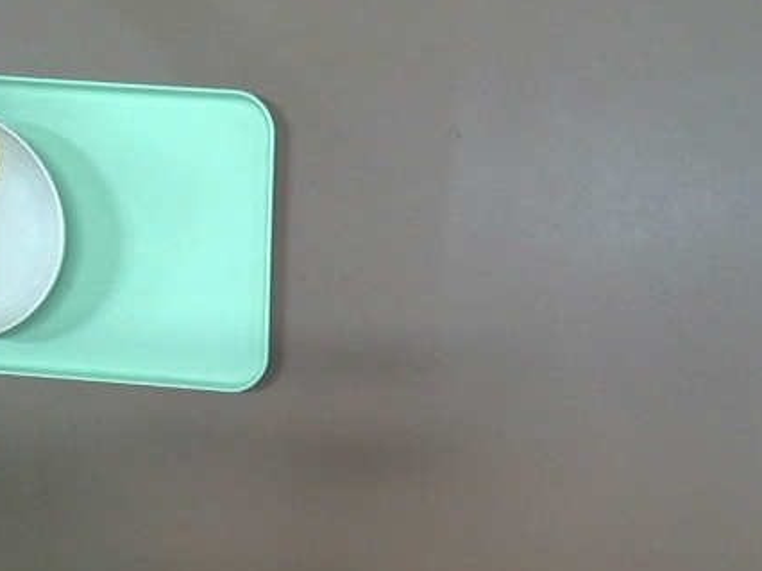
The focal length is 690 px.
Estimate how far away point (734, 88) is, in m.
0.582
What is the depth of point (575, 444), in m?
0.641
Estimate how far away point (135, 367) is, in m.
0.648
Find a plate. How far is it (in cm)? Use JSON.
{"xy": [24, 231], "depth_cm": 63.1}
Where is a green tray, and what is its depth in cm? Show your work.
Pixel: (160, 299)
Opposite edges: (70, 379), (88, 82)
Size in pixels = sqrt((88 - 70)^2 + (379 - 82)^2) = 298 px
Physical size ≈ 27.0 cm
Distance = focal length * physical size / size in pixels = 690 * 27.0 / 298 = 62.5 cm
